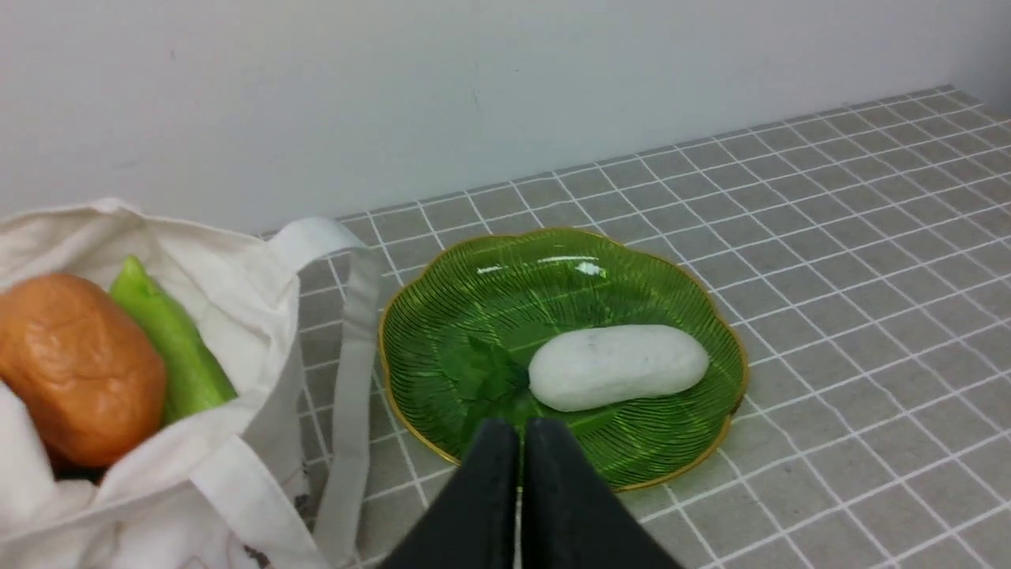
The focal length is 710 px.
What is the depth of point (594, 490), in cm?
9.0
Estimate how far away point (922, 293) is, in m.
0.509
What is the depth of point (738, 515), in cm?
37.5
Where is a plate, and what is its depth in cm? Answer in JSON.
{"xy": [514, 289], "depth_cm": 51.4}
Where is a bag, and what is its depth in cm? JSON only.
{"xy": [187, 508], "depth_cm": 29.2}
